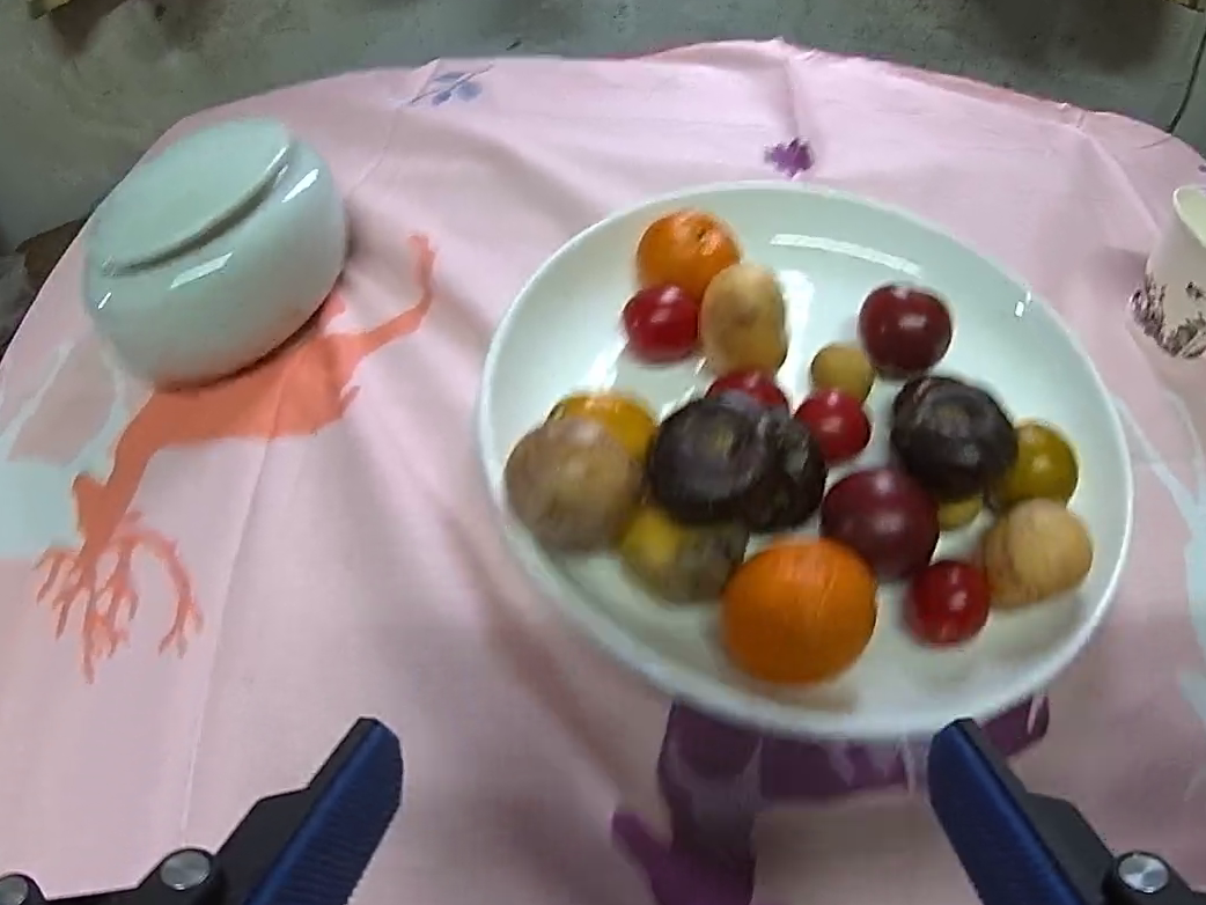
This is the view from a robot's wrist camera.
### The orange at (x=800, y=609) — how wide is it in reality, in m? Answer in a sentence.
A gripper closing on the orange at (x=800, y=609) needs an opening of about 0.047 m.

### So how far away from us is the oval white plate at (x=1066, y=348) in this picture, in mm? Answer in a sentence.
Seen from the camera, the oval white plate at (x=1066, y=348) lies at a depth of 276 mm.

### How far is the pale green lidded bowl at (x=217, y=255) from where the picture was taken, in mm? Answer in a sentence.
In this image, the depth of the pale green lidded bowl at (x=217, y=255) is roughly 238 mm.

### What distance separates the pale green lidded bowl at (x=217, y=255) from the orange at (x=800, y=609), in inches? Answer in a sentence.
The Euclidean distance from the pale green lidded bowl at (x=217, y=255) to the orange at (x=800, y=609) measures 10.5 in.

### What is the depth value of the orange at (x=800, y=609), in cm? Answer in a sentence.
In camera coordinates, the orange at (x=800, y=609) has a depth of 19.9 cm.

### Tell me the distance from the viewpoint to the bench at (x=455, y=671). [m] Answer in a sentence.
From the lens, the bench at (x=455, y=671) is about 0.224 m away.

